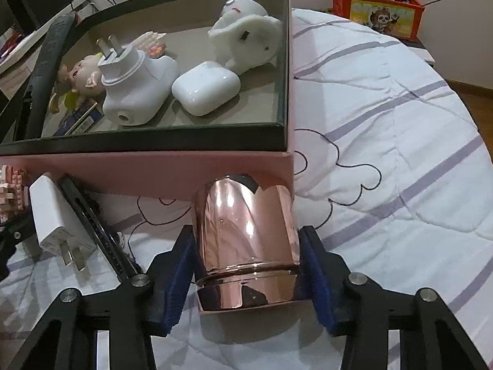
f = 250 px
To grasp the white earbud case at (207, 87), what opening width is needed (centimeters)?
4.0
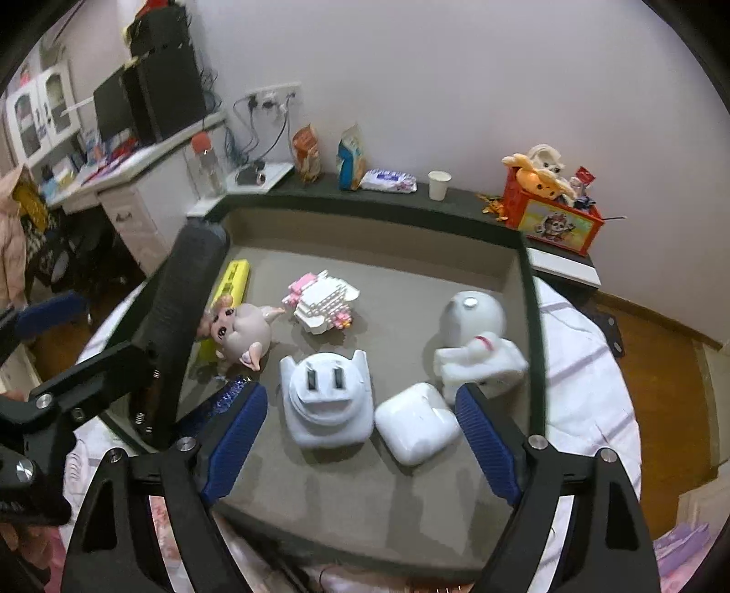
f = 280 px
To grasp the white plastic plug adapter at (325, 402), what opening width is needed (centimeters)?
4.9
